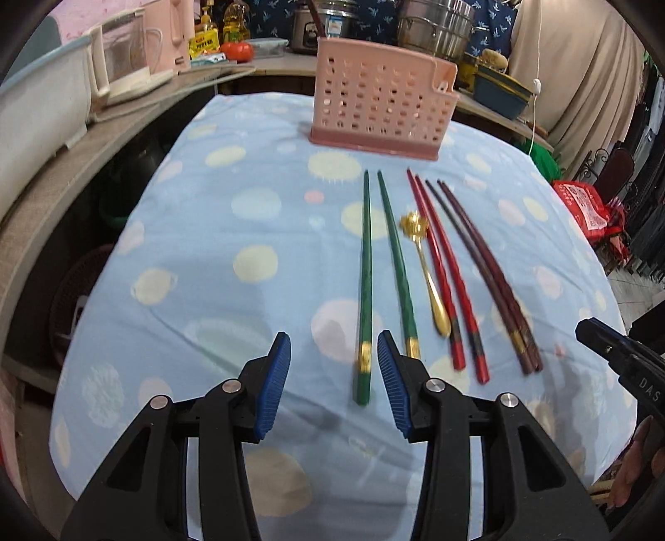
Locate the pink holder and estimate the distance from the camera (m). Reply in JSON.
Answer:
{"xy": [380, 99], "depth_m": 0.252}

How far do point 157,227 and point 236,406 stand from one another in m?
0.210

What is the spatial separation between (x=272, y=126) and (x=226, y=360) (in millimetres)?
331

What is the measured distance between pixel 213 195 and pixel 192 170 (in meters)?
0.069

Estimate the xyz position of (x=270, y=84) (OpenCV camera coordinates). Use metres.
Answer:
(-0.172, -0.510, 0.554)

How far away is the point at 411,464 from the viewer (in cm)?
11.7

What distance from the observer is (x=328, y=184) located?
25.7 centimetres

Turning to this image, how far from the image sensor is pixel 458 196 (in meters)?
0.274

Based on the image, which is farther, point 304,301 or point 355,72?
point 355,72

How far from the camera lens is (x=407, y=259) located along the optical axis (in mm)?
209

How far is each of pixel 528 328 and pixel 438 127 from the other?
0.267m

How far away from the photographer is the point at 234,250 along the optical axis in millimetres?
195

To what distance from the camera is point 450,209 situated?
256mm

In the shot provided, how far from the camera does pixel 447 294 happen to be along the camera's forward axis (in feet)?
0.615

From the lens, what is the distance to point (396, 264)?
202mm

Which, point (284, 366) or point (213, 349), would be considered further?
point (213, 349)

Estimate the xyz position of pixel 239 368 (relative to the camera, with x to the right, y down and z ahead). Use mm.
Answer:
(-58, 61, 143)

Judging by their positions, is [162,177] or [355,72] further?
[162,177]
